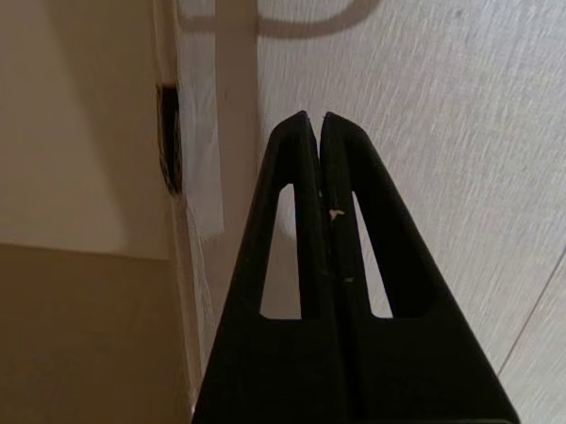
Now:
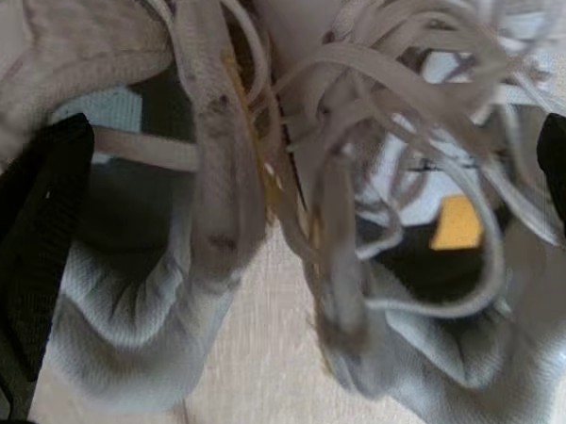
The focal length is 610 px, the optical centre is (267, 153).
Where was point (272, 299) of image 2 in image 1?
out of view
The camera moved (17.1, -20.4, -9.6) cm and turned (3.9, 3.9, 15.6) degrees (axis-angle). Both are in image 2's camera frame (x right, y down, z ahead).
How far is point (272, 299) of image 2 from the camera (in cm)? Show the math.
Match in image 1: out of view, so can't triangulate
Estimated depth ≈ 30.4 cm
